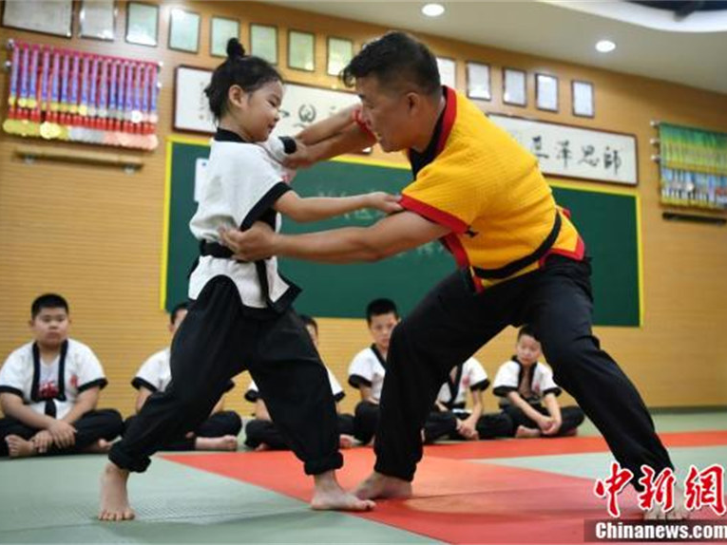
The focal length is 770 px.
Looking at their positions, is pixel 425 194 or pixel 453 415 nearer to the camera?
pixel 425 194

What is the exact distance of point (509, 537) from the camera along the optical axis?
1779mm

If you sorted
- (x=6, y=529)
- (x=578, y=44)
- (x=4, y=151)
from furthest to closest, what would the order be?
(x=578, y=44) → (x=4, y=151) → (x=6, y=529)

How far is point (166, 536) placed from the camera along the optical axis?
6.08ft

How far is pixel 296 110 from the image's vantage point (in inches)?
244

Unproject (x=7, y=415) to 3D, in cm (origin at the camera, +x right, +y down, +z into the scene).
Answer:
(-181, 72, 393)

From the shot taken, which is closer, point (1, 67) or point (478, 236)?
point (478, 236)

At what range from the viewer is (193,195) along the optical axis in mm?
5826

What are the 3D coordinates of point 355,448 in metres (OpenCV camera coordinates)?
(-0.04, 0.99, 4.36)

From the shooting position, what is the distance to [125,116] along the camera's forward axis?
18.4ft

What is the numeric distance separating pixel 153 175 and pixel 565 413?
11.3 ft

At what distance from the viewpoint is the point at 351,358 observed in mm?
6247

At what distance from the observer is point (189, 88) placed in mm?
5877

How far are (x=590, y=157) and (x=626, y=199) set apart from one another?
0.58m

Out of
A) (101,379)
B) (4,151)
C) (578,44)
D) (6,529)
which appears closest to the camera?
(6,529)

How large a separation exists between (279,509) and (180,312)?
2549 mm

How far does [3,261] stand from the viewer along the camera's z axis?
5245 millimetres

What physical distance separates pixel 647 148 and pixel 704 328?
1937 millimetres

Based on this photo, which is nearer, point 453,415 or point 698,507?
point 698,507

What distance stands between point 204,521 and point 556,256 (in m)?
1.23

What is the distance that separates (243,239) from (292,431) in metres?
0.61

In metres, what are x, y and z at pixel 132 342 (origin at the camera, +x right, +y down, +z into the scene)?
(-1.66, 0.50, 5.55)

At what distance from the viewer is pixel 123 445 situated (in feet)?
6.94
